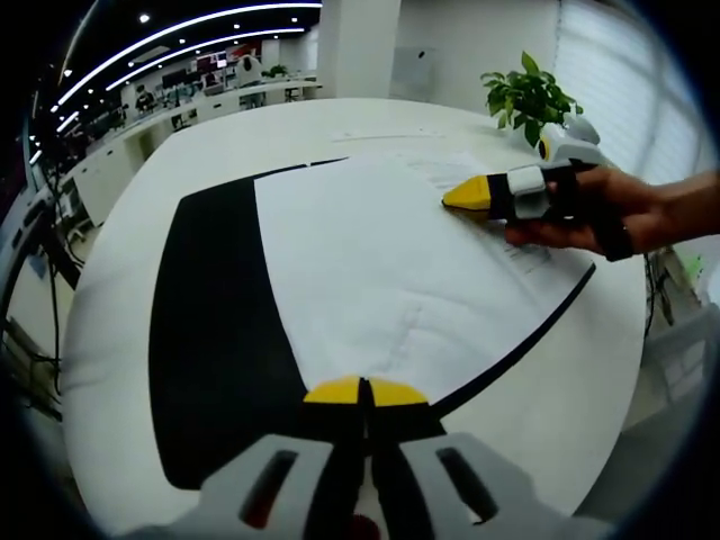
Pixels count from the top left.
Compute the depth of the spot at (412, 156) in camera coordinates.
33.0 centimetres from the camera.

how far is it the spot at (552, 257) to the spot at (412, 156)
Close to 24.5 centimetres.

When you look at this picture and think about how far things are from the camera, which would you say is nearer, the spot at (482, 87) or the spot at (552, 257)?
The spot at (552, 257).

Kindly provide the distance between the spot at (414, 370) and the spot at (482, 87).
My estimate is 294.1 centimetres.

